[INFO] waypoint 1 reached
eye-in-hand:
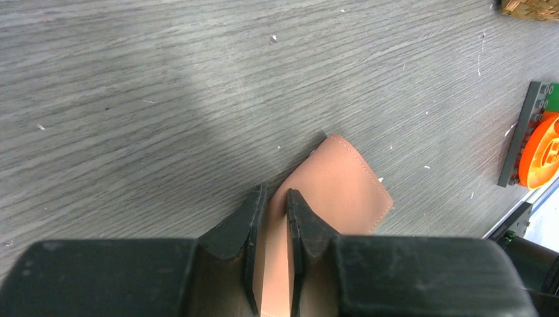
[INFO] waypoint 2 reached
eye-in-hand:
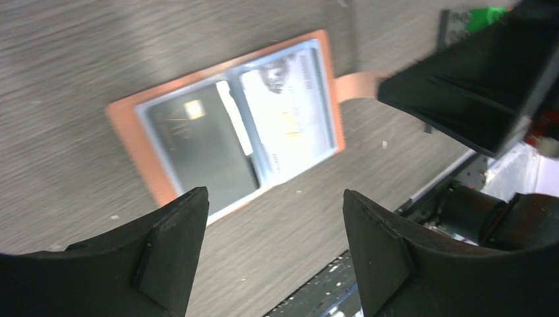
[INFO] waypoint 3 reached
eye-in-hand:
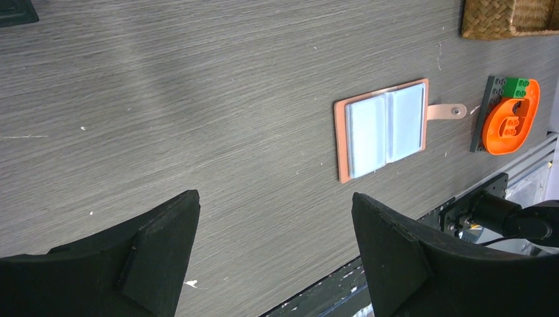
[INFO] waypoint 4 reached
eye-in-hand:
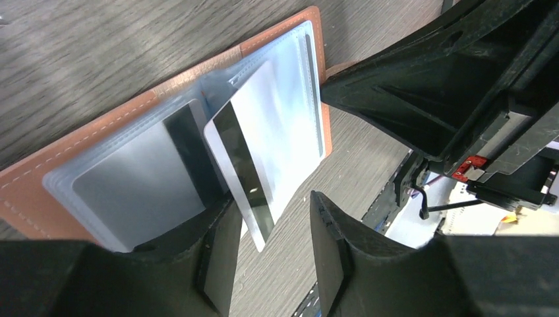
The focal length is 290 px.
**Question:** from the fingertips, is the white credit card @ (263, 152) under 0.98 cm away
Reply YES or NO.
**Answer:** NO

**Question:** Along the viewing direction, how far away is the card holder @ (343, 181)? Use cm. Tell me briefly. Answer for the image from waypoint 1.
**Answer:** Depth: 16.1 cm.

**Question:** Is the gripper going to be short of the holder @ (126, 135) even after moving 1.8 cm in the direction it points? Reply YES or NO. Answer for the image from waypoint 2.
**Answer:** YES

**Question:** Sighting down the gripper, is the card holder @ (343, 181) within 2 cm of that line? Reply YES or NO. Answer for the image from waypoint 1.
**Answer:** NO

